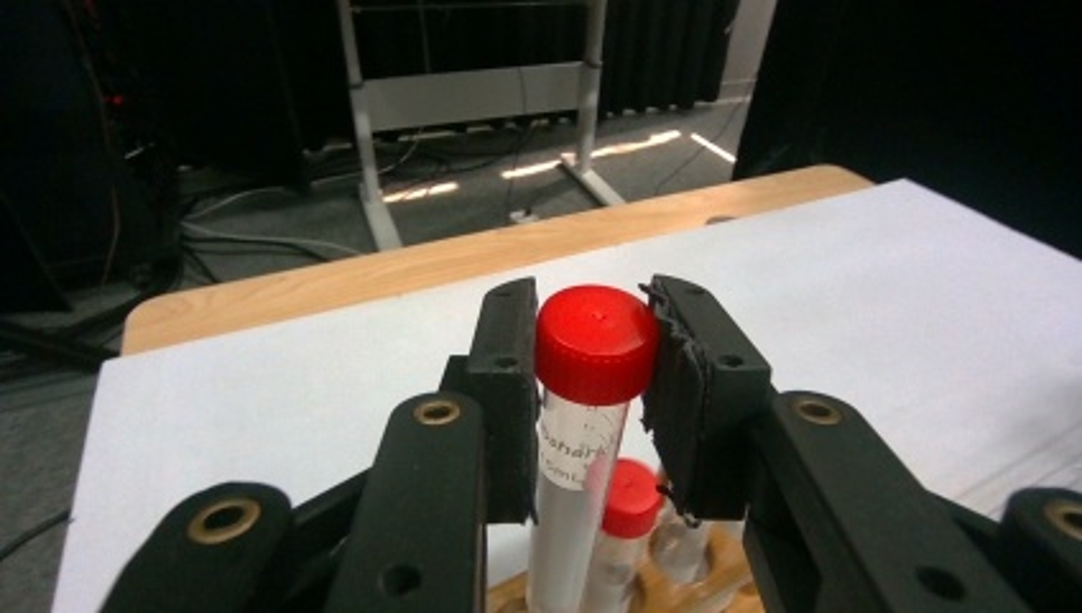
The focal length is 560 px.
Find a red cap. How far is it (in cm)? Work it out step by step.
Location: (634, 504)
Edges: (625, 536), (642, 467)
Apparent size = √((642 - 625)² + (536 - 467)²) = 71 px
True size ≈ 2.0 cm
Distance from the camera = focal length × true size / apparent size = 560 × 2.0 / 71 = 15.8 cm
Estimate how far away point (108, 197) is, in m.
1.208
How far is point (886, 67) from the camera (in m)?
1.256
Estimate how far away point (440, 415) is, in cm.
7.1
